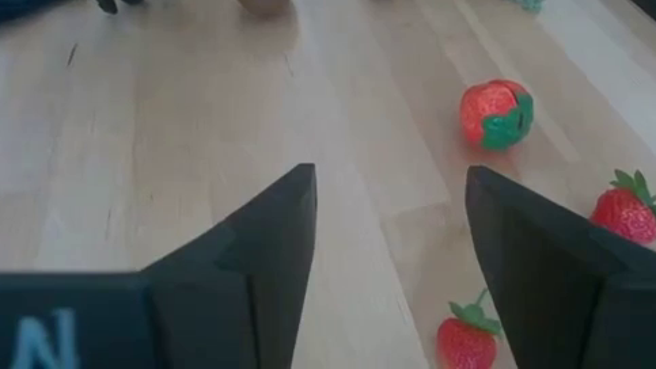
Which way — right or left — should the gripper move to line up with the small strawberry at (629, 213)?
Right
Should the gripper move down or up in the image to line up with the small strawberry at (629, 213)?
Down
